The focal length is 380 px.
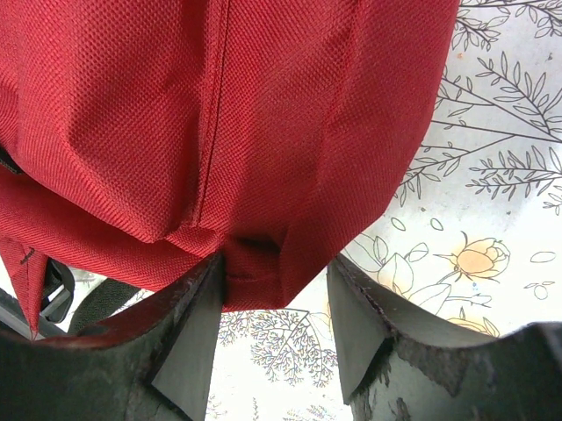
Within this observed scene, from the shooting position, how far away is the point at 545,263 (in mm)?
144

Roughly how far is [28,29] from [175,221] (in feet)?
0.216

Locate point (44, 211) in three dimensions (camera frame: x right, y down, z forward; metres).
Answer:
(-0.107, 0.001, 0.170)

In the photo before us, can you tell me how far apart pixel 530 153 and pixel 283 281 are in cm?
10.5

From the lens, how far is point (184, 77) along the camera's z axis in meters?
0.107

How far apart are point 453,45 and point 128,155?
129mm

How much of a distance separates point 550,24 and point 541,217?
7.0 centimetres

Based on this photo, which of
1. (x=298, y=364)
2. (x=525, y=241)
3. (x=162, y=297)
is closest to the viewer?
(x=162, y=297)

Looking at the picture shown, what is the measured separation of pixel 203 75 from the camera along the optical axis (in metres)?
0.109

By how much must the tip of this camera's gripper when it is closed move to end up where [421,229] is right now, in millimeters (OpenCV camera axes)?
(62, -12, 13)

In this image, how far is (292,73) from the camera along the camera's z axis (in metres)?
0.104

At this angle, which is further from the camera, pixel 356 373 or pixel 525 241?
pixel 525 241

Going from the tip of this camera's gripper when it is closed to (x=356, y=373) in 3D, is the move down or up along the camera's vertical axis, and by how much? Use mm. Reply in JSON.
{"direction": "down", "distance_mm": 20}

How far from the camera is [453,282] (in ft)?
0.521

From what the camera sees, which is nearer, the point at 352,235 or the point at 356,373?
the point at 356,373

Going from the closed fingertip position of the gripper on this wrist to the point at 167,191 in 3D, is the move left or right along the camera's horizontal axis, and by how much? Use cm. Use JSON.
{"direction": "left", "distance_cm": 3.3}

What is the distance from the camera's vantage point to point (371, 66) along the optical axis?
0.098 meters

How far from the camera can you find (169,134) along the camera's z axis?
4.41 inches

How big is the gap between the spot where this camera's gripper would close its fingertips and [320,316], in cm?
5.3

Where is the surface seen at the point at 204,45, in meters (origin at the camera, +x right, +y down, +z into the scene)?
(-0.021, -0.046, 0.106)

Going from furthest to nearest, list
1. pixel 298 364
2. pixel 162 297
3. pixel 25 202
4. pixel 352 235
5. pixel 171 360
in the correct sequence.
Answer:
1. pixel 298 364
2. pixel 25 202
3. pixel 352 235
4. pixel 162 297
5. pixel 171 360

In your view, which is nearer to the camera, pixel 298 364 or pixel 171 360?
pixel 171 360

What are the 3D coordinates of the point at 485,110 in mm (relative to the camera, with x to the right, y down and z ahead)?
(79, -39, 147)

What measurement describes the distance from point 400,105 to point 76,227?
0.142 m

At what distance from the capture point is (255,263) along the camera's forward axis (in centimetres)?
14.1

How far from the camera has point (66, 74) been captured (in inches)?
3.81

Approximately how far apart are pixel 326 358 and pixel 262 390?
45 millimetres
